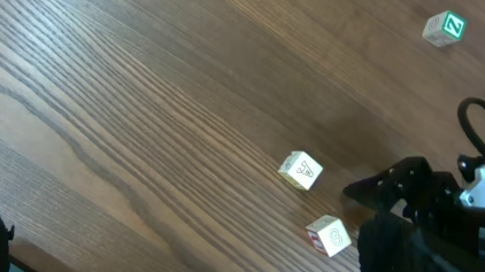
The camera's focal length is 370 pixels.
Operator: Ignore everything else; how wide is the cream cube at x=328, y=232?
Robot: 1.5 inches
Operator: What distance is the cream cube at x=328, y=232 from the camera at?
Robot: 15.5 inches
